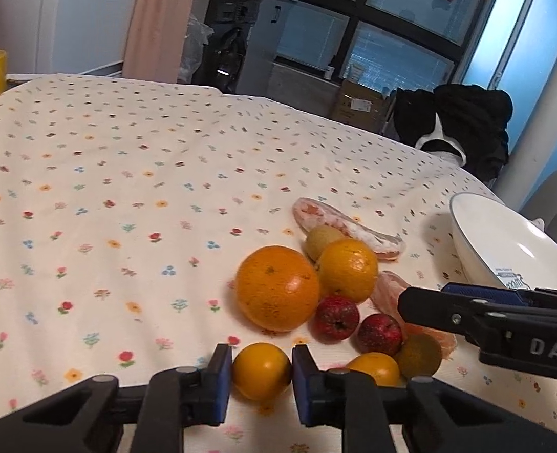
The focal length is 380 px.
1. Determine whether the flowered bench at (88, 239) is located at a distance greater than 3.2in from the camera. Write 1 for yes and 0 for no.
1
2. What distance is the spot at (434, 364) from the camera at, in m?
0.183m
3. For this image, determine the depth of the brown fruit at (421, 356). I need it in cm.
18.2cm
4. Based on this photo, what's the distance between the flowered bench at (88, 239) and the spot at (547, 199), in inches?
53.0in
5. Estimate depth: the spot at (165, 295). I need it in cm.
18.7cm
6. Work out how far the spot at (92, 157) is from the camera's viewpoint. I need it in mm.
271mm
